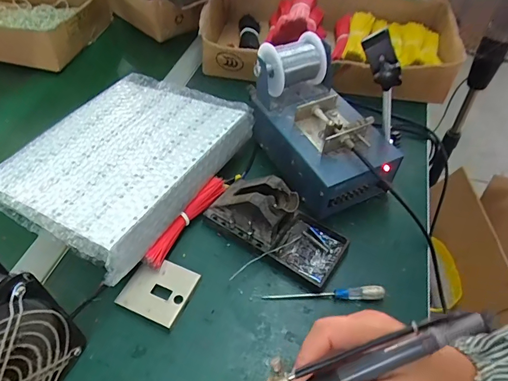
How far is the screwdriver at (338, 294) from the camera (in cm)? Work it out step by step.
Edges: (262, 296), (385, 295)
Real size across the line of sight ≈ 12.9 cm
Size in the image = sqrt((385 - 262)^2 + (296 - 295)^2) = 123 px
Focal length ≈ 380 px
Depth = focal length * real size / size in the image = 380 * 12.9 / 123 = 39.9 cm
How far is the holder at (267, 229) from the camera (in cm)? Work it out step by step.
Edges: (226, 189), (340, 260)
Real size across the line of sight ≈ 15.2 cm
Size in the image = sqrt((340 - 226)^2 + (260 - 189)^2) = 134 px
Depth = focal length * real size / size in the image = 380 * 15.2 / 134 = 43.1 cm
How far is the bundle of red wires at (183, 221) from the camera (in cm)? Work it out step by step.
Edges: (221, 178), (148, 265)
Real size across the line of sight ≈ 13.1 cm
Size in the image = sqrt((221 - 148)^2 + (265 - 178)^2) = 114 px
Depth = focal length * real size / size in the image = 380 * 13.1 / 114 = 43.7 cm
